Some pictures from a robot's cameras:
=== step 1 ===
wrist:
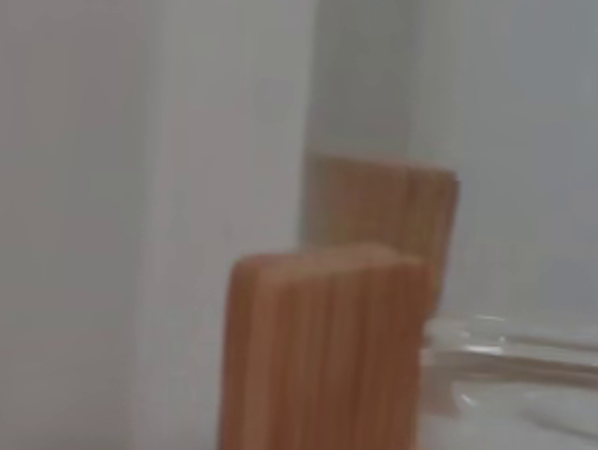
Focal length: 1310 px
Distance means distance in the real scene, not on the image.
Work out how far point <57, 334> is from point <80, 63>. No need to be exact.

I'd say 95 mm.

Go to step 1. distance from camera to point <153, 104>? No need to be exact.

Somewhere near 468 mm.

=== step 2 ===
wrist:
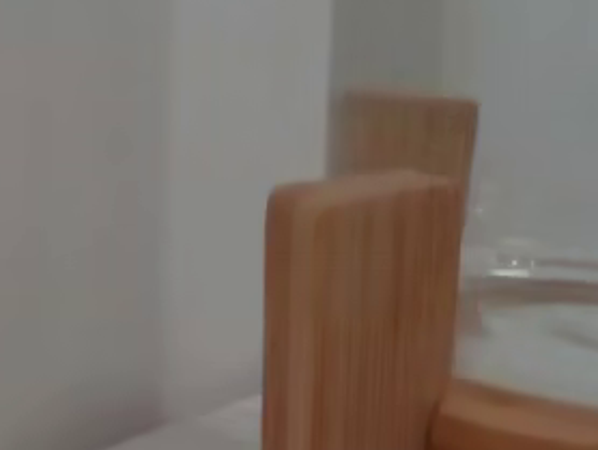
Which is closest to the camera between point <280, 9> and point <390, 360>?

Point <390, 360> is closer to the camera.

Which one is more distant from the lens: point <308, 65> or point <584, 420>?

Point <308, 65> is farther.

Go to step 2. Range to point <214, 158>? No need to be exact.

502 mm, roughly.

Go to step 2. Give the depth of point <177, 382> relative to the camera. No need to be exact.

Looks like 511 mm.

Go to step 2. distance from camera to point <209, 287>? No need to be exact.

Approximately 514 mm.

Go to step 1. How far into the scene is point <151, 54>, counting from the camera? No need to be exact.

Roughly 462 mm from the viewpoint.

